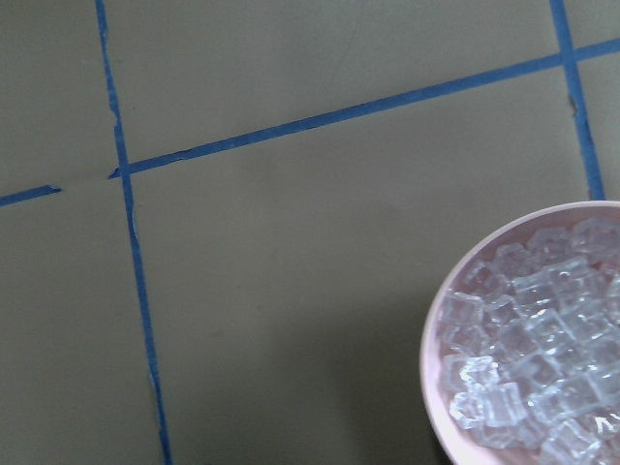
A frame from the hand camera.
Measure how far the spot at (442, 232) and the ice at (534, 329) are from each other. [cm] 10.5 cm
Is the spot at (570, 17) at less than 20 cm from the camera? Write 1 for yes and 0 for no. 0
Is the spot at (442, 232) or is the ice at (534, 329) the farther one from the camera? the spot at (442, 232)
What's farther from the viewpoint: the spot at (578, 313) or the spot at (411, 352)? the spot at (411, 352)
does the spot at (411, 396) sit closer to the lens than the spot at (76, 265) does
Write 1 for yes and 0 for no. 1
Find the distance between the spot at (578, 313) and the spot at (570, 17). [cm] 23.5 cm
